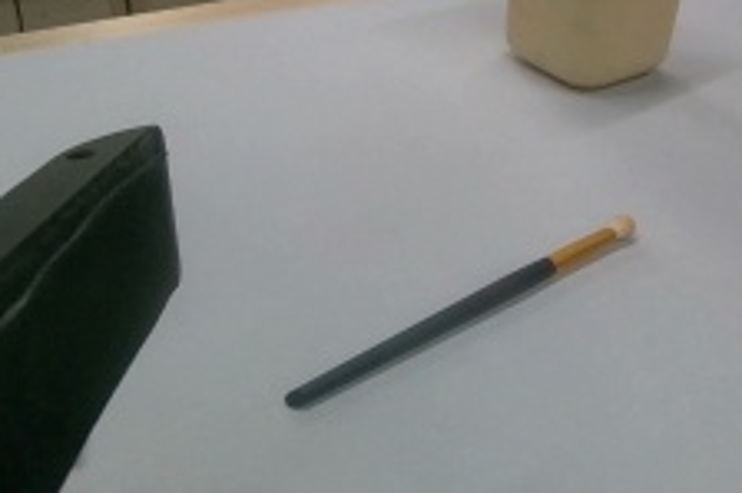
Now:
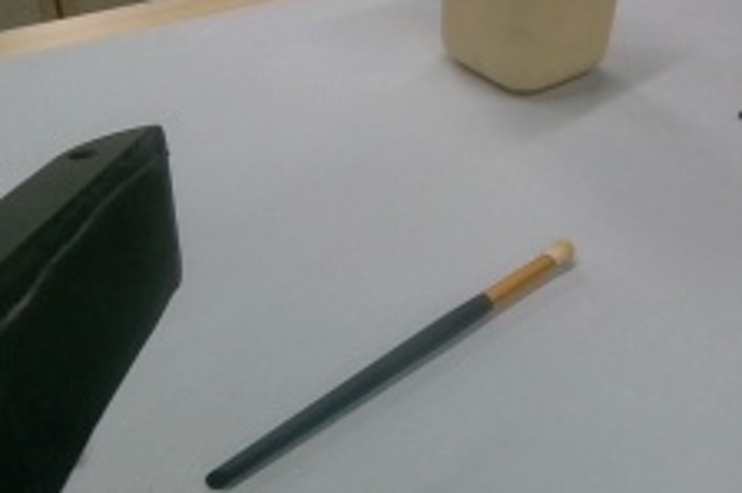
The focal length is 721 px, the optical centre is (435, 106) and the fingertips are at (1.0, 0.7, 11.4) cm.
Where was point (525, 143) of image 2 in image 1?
[585, 134]
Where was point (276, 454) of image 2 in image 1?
[352, 382]
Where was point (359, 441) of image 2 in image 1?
[428, 377]
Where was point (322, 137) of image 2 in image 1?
[388, 120]
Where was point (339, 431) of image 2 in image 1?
[409, 368]
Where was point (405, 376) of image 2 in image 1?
[471, 325]
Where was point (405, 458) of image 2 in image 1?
[472, 395]
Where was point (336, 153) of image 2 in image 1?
[401, 134]
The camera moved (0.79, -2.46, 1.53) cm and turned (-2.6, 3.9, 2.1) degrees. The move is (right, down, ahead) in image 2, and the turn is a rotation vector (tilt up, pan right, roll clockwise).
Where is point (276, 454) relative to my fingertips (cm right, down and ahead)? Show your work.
In image 1: (352, 382)
Lens distortion: small
Corrected for the turn = (352, 382) rotated by (2.6, -3.9, -2.1) degrees = (313, 351)
Parallax in y = 351 − 454 = -103 px
Pixels from centre = 351 − 106 = 245 px
Depth = (focal length × move down − pixels from centre × move ahead) ÷ parallax = (721 × (-2.46) − 245 × 1.53) ÷ (-103) = (-1773.66 − 374.85) ÷ (-103) = -2148.51 ÷ (-103) = 20.9 cm
Right of the camera = (x − centre x) × depth ÷ focal length = (276 − 435) × 20.9 ÷ 721 = -4.6 cm
Down from the camera = (y − centre y) × depth ÷ focal length = (454 − 106) × 20.9 ÷ 721 = 10.1 cm
Offset = (right, down, depth) − fingertips = (-4.6, 10.1, 20.9) − (1.0, 0.7, 11.4) = (-5.6, 9.4, 9.5) cm
Would the fingertips close on that exact spot? no
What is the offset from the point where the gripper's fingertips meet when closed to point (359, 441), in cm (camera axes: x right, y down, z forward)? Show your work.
In image 1: (428, 377)
Lens distortion: small
Corrected for the turn = (428, 377) rotated by (2.6, -3.9, -2.1) degrees = (389, 342)
Parallax in y = 342 − 441 = -99 px
Pixels from centre = 342 − 106 = 236 px
Depth = (focal length × move down − pixels from centre × move ahead) ÷ parallax = (721 × (-2.46) − 236 × 1.53) ÷ (-99) = (-1773.66 − 361.08) ÷ (-99) = -2134.74 ÷ (-99) = 21.6 cm
Right of the camera = (x − centre x) × depth ÷ focal length = (359 − 435) × 21.6 ÷ 721 = -2.3 cm
Down from the camera = (y − centre y) × depth ÷ focal length = (441 − 106) × 21.6 ÷ 721 = 10.0 cm
Offset = (right, down, depth) − fingertips = (-2.3, 10.0, 21.6) − (1.0, 0.7, 11.4) = (-3.3, 9.3, 10.2) cm
Would the fingertips close on that exact spot? no
